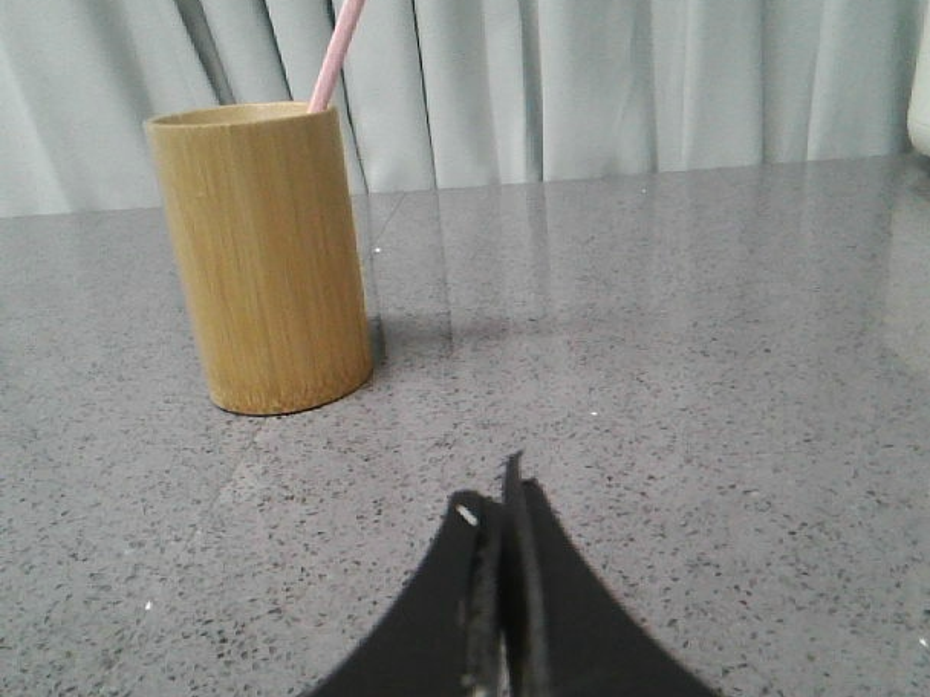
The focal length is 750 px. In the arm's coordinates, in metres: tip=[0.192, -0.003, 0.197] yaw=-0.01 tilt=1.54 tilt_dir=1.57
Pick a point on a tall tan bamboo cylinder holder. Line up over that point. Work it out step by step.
Tall tan bamboo cylinder holder: at (269, 256)
Going straight down, the gripper lands: below the image
Offset right in the image ≈ -0.097 m
Offset up in the image ≈ 0.211 m
Image right, in the arm's axes = (cos(yaw), sin(yaw)) = (cos(-0.01), sin(-0.01)) = (1.000, -0.010)
Image up, in the arm's axes = (-sin(yaw), cos(yaw)) = (0.010, 1.000)
Move = offset right * image right + offset up * image up = -0.097 * (1.000, -0.010) + 0.211 * (0.010, 1.000) = (-0.095, 0.212) m
Goal = tip + move = (0.192, -0.003) + (-0.095, 0.212) = (0.097, 0.209) m
Distance to move = sqrt((-0.095)^2 + 0.212^2) = 0.232 m
Lined up to begin with (within 0.02 m)? 0.232 >= 0.02, so no
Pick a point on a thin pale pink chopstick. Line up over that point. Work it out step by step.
Thin pale pink chopstick: at (337, 52)
Going straight down, the gripper lands: below the image
Offset right in the image ≈ -0.059 m
Offset up in the image ≈ 0.244 m
Image right, in the arm's axes = (cos(yaw), sin(yaw)) = (cos(-0.01), sin(-0.01)) = (1.000, -0.010)
Image up, in the arm's axes = (-sin(yaw), cos(yaw)) = (0.010, 1.000)
Move = offset right * image right + offset up * image up = -0.059 * (1.000, -0.010) + 0.244 * (0.010, 1.000) = (-0.057, 0.245) m
Goal = tip + move = (0.192, -0.003) + (-0.057, 0.245) = (0.135, 0.242) m
Distance to move = sqrt((-0.057)^2 + 0.245^2) = 0.252 m
Lined up to begin with (within 0.02 m)? 0.252 >= 0.02, so no
